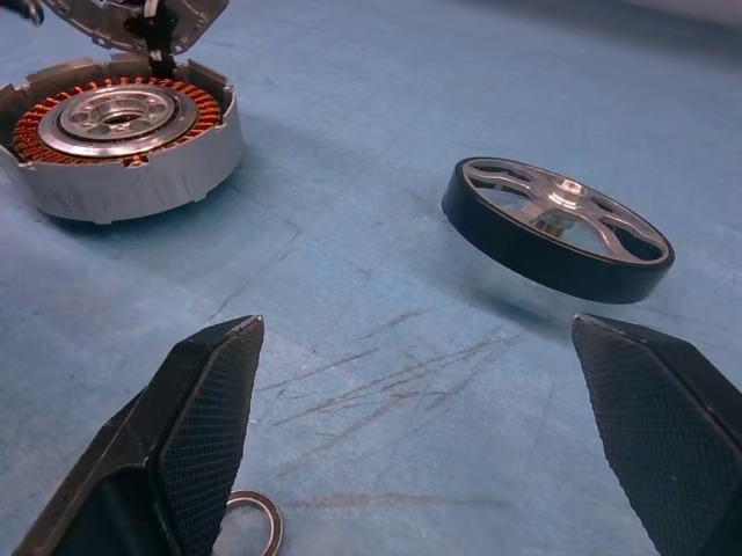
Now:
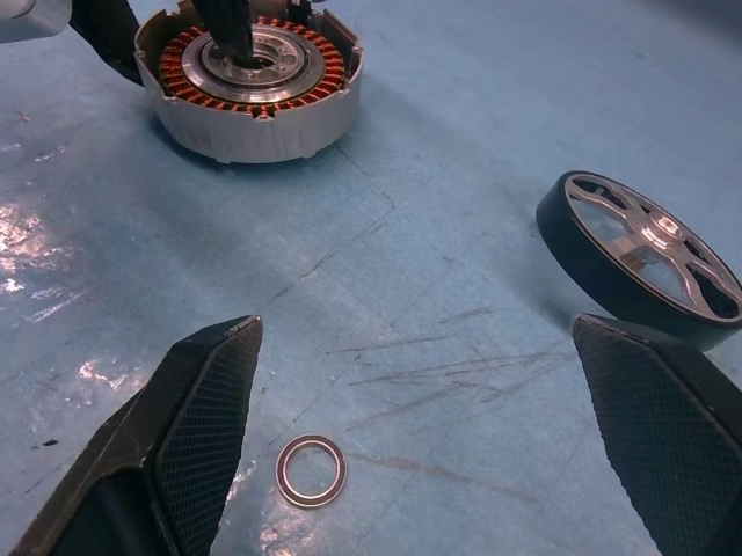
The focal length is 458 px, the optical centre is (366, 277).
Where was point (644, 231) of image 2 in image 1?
[550, 196]
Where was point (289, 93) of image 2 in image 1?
[162, 139]
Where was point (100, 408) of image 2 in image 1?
out of view
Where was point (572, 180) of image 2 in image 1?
[468, 165]
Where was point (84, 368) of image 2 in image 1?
out of view
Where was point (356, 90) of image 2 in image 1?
[236, 126]
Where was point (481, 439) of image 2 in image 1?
[434, 450]
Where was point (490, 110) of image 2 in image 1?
[385, 125]
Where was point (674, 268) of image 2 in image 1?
[586, 223]
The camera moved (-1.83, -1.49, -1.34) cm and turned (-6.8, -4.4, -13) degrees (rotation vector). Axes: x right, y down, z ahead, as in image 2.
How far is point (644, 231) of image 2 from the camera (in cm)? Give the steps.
Same point in image 1: (550, 196)
Lens distortion: small
Without the rotation = (550, 196) rotated by (6.8, 4.4, 13) degrees = (618, 186)
Parallax in y = 186 - 231 = -45 px
Pixels from centre = 186 - 277 = -91 px
Depth = (focal length × move down - pixels from centre × move ahead) / parallax = (458 × (-1.49) - (-91) × (-1.34)) / (-45) = (-682.42 - 121.94) / (-45) = -804.36 / (-45) = 17.9 cm
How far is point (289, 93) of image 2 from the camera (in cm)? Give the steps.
Same point in image 1: (162, 139)
Lens distortion: small
Without the rotation = (162, 139) rotated by (6.8, 4.4, 13) degrees = (236, 42)
Parallax in x = 236 - 289 = -53 px
Pixels from centre = 236 - 366 = -130 px
Depth = (focal length × move right - pixels from centre × move ahead) / parallax = (458 × (-1.83) - (-130) × (-1.34)) / (-53) = (-838.14 - 174.2) / (-53) = -1012.34 / (-53) = 19.1 cm
